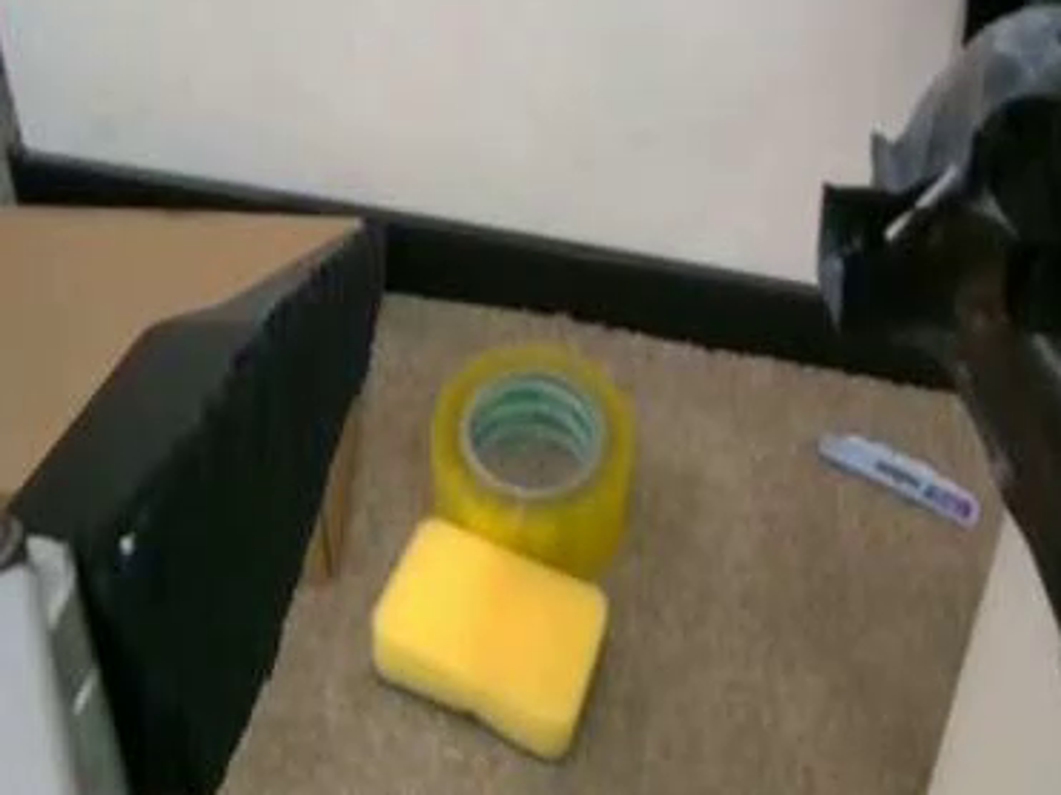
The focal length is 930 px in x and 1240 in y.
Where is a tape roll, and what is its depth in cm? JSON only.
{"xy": [533, 436], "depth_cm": 59.9}
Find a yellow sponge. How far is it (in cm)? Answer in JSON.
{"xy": [487, 630], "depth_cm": 48.1}
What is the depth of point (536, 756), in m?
0.47
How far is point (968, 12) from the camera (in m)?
0.56
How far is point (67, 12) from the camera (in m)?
0.62
